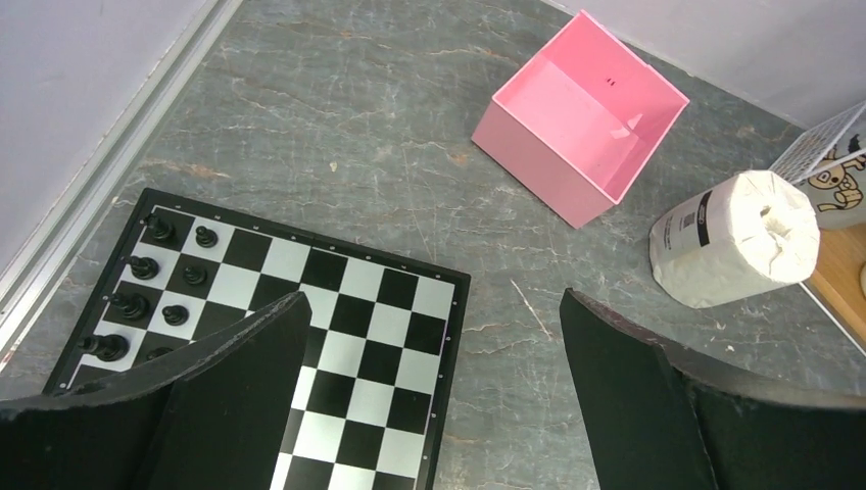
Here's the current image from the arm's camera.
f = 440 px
Question: Which side should the gripper move toward to decrease its distance from the pink box at pixel column 583, row 123?
Answer: right

Question: Horizontally in the photo, is the path from the paper roll to the pink box at pixel column 583, row 123 to the right or to the left?
Answer: left

Question: Should the paper roll go down or up in the frame in order to reach the pink box at pixel column 583, row 123?
Answer: up

